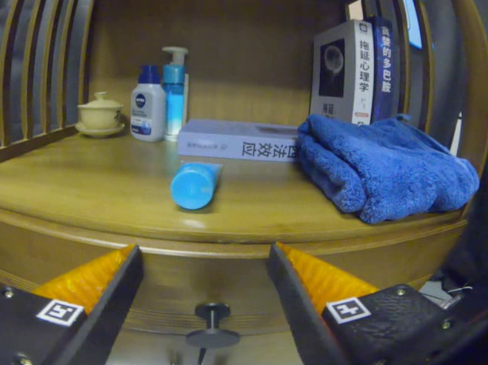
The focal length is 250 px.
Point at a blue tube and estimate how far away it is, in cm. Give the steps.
Location: (194, 185)
Opposite edges: (171, 180), (215, 190)
Size in pixels = √((215 - 171)² + (190 - 180)²) = 45 px
Actual size ≈ 3.2 cm
Depth = focal length × actual size / size in pixels = 250 × 3.2 / 45 = 17.8 cm
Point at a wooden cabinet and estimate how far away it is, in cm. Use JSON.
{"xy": [34, 246], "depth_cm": 14.4}
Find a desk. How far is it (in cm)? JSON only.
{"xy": [95, 191], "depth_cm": 20.3}
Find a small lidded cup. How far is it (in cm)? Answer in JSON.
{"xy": [100, 113], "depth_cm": 38.3}
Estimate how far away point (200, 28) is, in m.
0.44
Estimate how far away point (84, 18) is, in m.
0.40
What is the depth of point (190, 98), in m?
0.48
